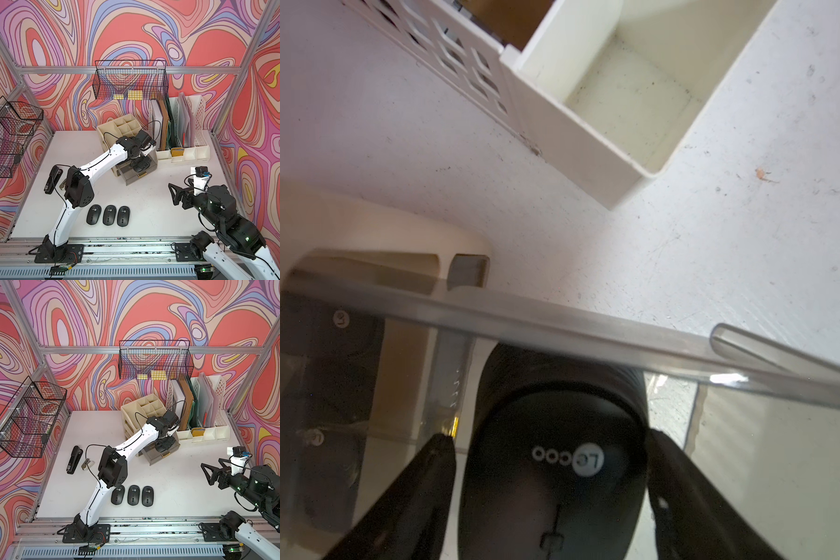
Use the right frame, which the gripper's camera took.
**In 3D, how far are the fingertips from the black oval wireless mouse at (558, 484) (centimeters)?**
The black oval wireless mouse at (558, 484) is 1.1 cm away.

